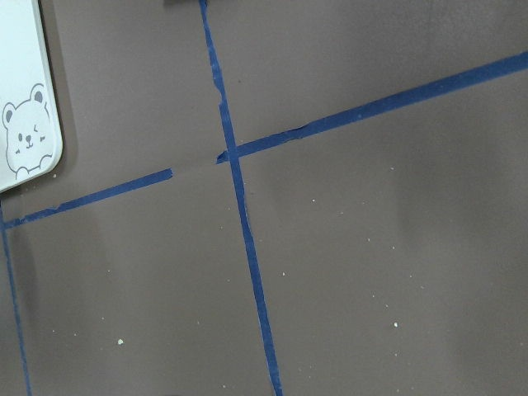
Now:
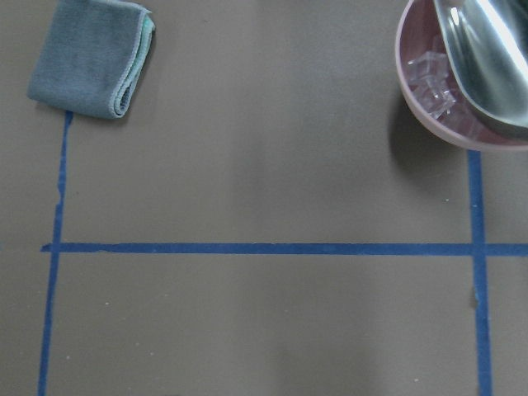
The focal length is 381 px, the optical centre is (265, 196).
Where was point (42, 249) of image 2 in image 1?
[218, 160]
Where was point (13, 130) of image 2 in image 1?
[148, 42]
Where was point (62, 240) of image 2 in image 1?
[237, 143]
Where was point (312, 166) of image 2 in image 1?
out of view
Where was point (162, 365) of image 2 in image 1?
[412, 258]
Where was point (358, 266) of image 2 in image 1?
out of view
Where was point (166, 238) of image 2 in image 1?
[371, 94]
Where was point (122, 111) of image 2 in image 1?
out of view
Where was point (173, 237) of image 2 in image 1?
[382, 89]
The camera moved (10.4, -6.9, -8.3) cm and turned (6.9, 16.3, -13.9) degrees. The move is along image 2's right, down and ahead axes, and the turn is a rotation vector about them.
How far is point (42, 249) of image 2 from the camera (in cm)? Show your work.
Match in image 1: (218, 160)
Lens distortion: small
Corrected for the turn = (218, 160) rotated by (-6.9, -16.3, 13.9) degrees = (108, 180)
Disparity in y = 180 - 249 = -69 px
Pixels from centre = 180 - 196 = -16 px
Depth = (focal length * move down - pixels from centre * move ahead) / disparity = (381 * (-6.9) - (-16) * (-8.3)) / (-69) = (-2628.9 - 132.8) / (-69) = -2761.7 / (-69) = 40.0 cm
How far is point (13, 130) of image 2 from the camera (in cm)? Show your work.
Match in image 1: (148, 42)
Lens distortion: small
Corrected for the turn = (148, 42) rotated by (-6.9, -16.3, 13.9) degrees = (65, 39)
Disparity in y = 39 - 130 = -91 px
Pixels from centre = 39 - 196 = -157 px
Depth = (focal length * move down - pixels from centre * move ahead) / disparity = (381 * (-6.9) - (-157) * (-8.3)) / (-91) = (-2628.9 - 1303.1) / (-91) = -3932 / (-91) = 43.2 cm
